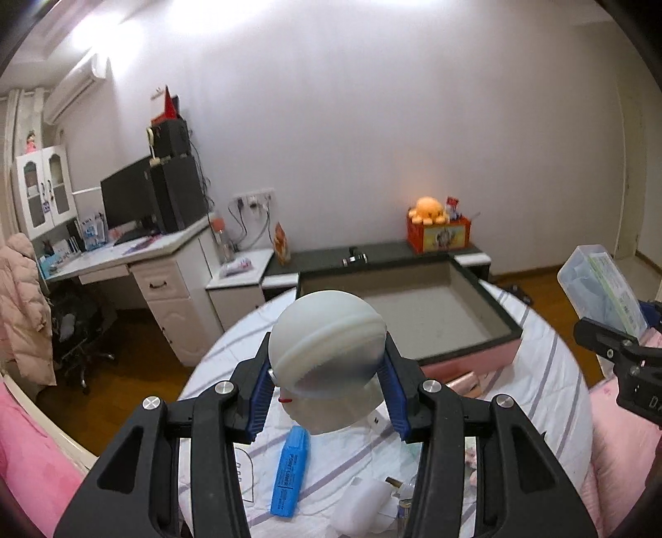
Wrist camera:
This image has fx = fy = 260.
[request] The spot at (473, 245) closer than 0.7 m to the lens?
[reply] no
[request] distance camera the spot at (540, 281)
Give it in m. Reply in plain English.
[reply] In this image, the depth of the spot at (540, 281) is roughly 1.468 m.
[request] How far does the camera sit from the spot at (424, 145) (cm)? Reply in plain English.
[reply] The spot at (424, 145) has a depth from the camera of 121.2 cm.
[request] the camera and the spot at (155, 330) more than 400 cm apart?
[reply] no
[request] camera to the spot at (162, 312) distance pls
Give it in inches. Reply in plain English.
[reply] The spot at (162, 312) has a depth from the camera of 42.5 in.
